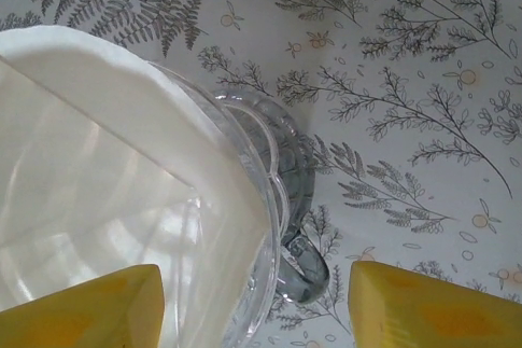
The along-axis distance from the fingertips to the filter at 65,177 works out to 5.7 cm.
The lateral correction needed for the filter at 65,177 is to the left.
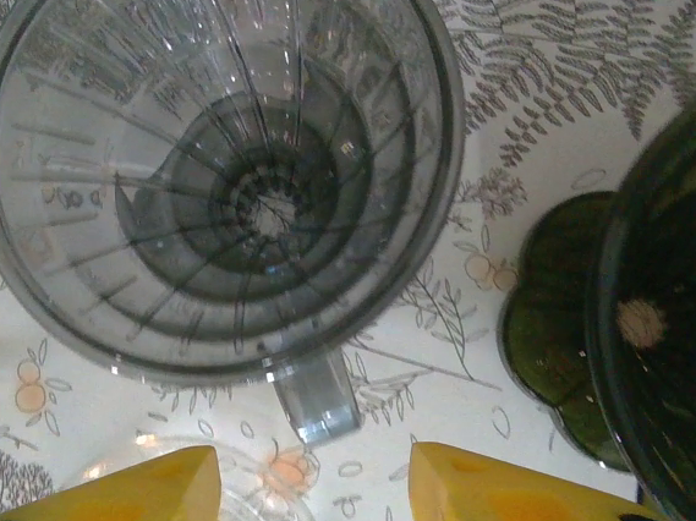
The along-axis distance from the fingertips to the dark green dripper at 635,335 works out to 6.8 cm.
The lateral correction needed for the dark green dripper at 635,335 is to the right.
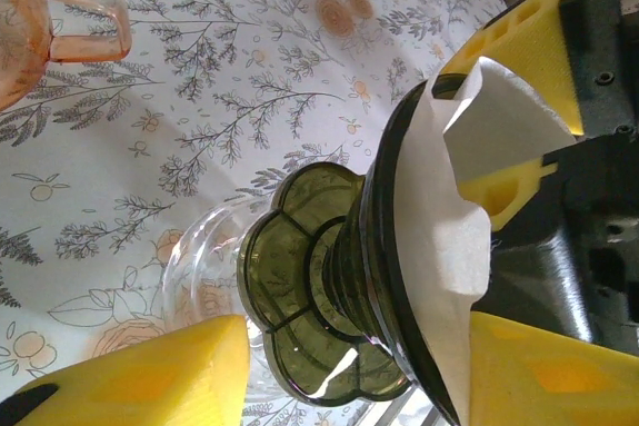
The along-axis distance from the fingertips to the green dripper at 317,285 works out to 5.8 cm.
The lateral correction needed for the green dripper at 317,285 is to the left.
